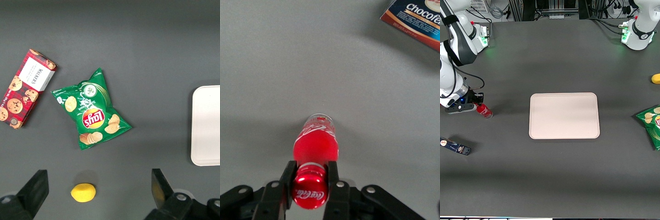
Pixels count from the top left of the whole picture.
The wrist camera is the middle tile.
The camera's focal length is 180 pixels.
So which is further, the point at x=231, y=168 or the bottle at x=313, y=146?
point at x=231, y=168

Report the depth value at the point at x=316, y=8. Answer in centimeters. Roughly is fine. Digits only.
28

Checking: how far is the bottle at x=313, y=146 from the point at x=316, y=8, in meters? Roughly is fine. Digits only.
0.22

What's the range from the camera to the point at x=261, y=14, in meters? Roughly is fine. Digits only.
0.28

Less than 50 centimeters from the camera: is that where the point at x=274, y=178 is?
Yes.

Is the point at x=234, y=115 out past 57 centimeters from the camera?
No.

